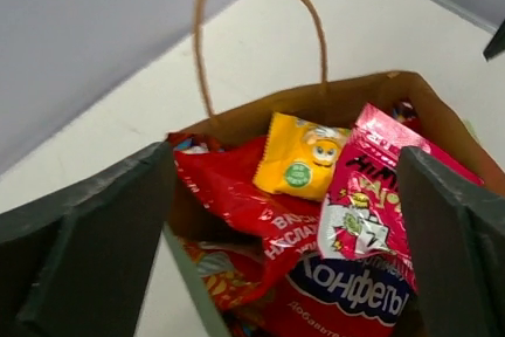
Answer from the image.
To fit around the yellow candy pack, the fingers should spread 4.7 cm.
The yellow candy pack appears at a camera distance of 28.3 cm.
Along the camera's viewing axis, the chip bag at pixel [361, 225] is 25.5 cm out.
